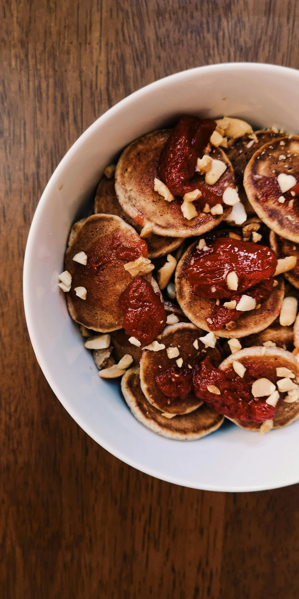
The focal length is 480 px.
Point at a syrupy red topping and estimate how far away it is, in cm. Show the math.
Pixel: (227, 262)
Edge pixels: (188, 277), (275, 256)
Apparent size = √((275 − 188)² + (277 − 256)²) = 89 px
Physical size ≈ 3.2 cm
Depth = focal length × physical size ÷ apparent size = 480 × 3.2 ÷ 89 = 17.3 cm
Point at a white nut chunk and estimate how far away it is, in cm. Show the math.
Pixel: (234, 127)
Edge pixels: (216, 121), (252, 132)
Apparent size = √((252 − 216)² + (132 − 121)²) = 38 px
Physical size ≈ 1.3 cm
Depth = focal length × physical size ÷ apparent size = 480 × 1.3 ÷ 38 = 16.4 cm
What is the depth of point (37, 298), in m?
0.153
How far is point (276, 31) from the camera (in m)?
0.179
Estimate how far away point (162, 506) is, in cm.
20.1
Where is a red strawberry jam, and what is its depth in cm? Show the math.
Pixel: (232, 392)
Edge pixels: (194, 371), (274, 414)
Apparent size = √((274 − 194)² + (414 − 371)²) = 91 px
Physical size ≈ 3.3 cm
Depth = focal length × physical size ÷ apparent size = 480 × 3.3 ÷ 91 = 17.4 cm
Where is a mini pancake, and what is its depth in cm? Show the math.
Pixel: (99, 279)
Edge pixels: (94, 329), (103, 214)
Apparent size = √((103 − 94)² + (329 − 214)²) = 115 px
Physical size ≈ 4.2 cm
Depth = focal length × physical size ÷ apparent size = 480 × 4.2 ÷ 115 = 17.5 cm
